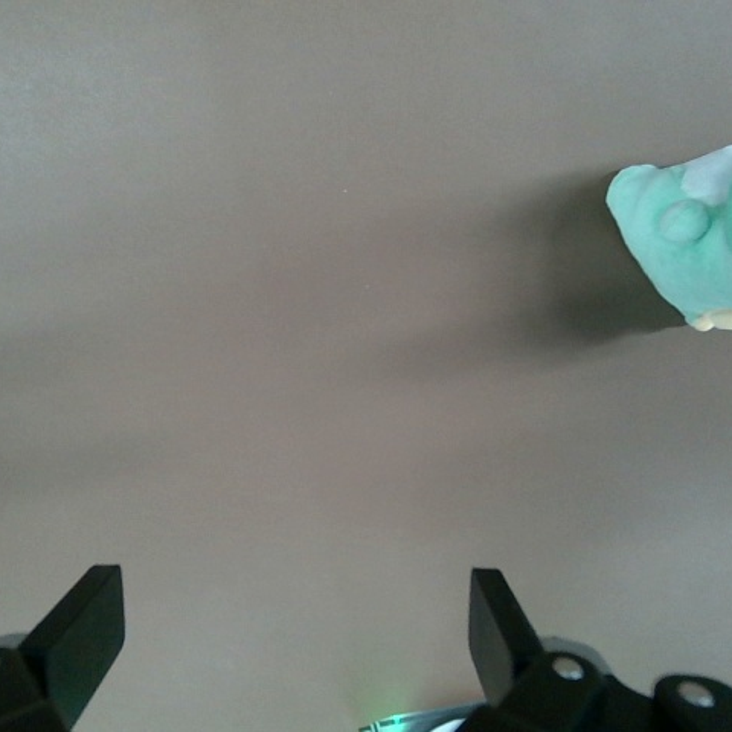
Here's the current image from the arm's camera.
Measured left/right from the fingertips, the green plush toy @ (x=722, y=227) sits 22 cm to the right.
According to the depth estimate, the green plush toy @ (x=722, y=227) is 32 cm from the camera.
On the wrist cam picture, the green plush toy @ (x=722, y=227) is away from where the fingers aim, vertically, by 12 cm up.
